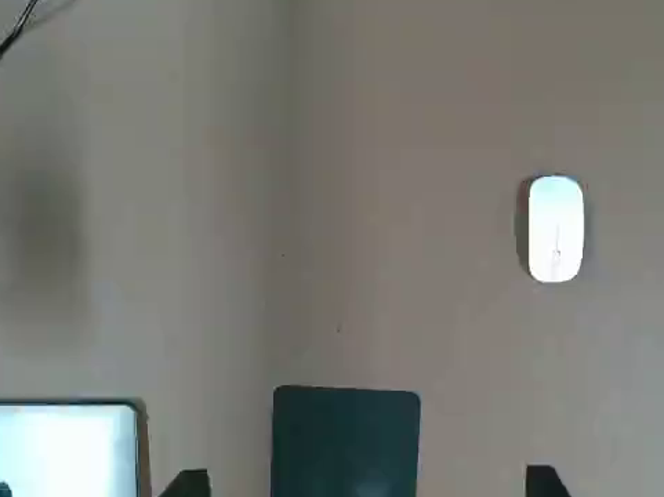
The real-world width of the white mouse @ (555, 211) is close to six centimetres.
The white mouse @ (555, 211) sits fifty-seven centimetres from the camera.
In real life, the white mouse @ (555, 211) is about eleven centimetres long.
